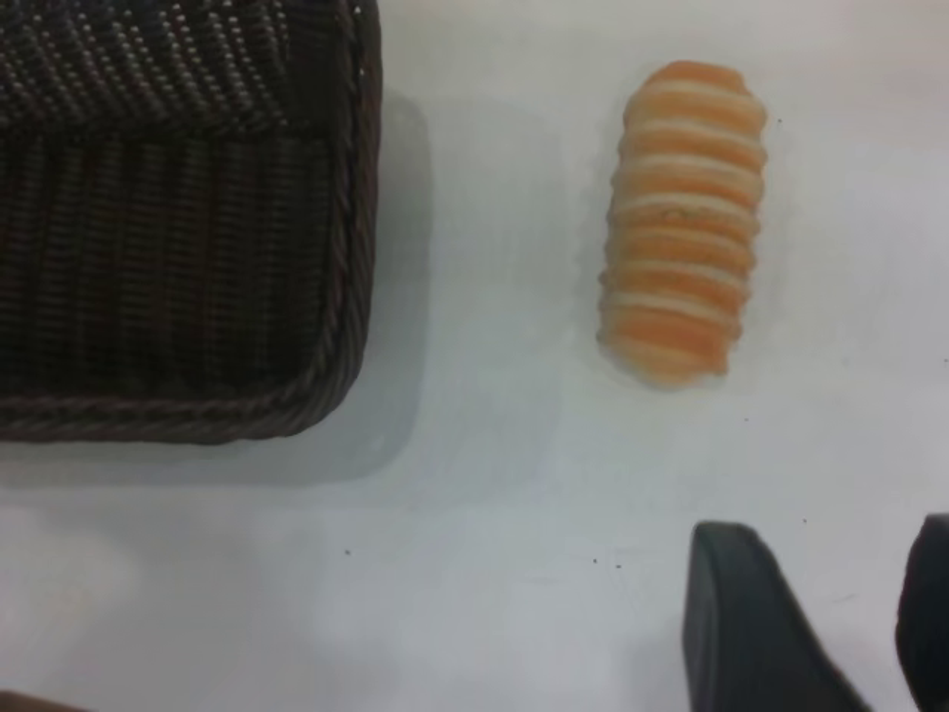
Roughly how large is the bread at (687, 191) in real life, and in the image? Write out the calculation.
True size ≈ 14.4 cm
Endpoints: (667, 385), (701, 65)
Apparent size = √((701 − 667)² + (385 − 65)²) = 322 px
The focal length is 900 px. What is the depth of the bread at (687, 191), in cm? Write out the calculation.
Depth = focal length × true size ÷ apparent size = 900 × 14.4 ÷ 322 = 40.2 cm
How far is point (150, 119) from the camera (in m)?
0.437
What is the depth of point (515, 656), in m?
0.368
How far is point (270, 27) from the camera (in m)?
0.389
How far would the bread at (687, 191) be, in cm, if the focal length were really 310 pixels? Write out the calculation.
Depth = focal length × true size ÷ apparent size = 310 × 14.4 ÷ 322 = 13.9 cm
